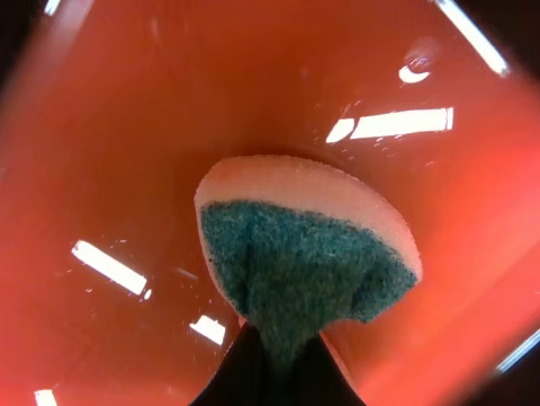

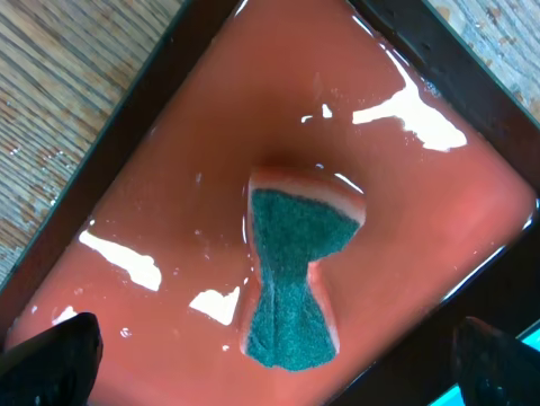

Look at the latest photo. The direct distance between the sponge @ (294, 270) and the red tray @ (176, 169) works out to 71 mm.
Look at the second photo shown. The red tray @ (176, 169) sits 170 mm from the camera.
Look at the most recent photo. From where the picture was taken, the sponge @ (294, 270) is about 159 mm away.
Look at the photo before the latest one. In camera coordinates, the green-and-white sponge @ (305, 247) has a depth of 79 mm.
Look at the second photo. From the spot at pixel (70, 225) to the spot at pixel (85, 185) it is 29 mm.
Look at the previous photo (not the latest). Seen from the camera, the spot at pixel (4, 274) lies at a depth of 111 mm.
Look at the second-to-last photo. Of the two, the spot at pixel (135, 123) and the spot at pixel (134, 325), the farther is the spot at pixel (134, 325).
